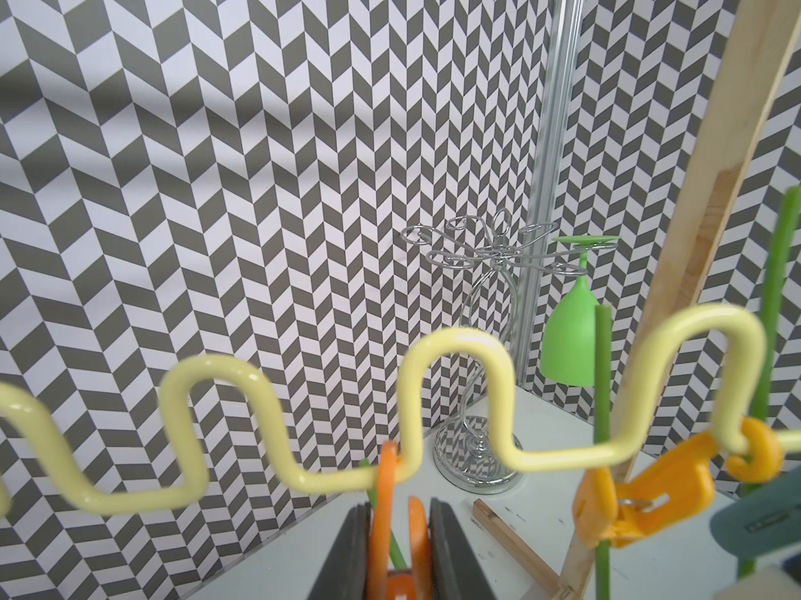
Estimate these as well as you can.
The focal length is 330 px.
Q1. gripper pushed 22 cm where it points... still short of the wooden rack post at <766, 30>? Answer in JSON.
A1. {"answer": false}

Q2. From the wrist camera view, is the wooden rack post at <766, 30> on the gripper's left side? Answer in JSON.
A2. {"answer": false}

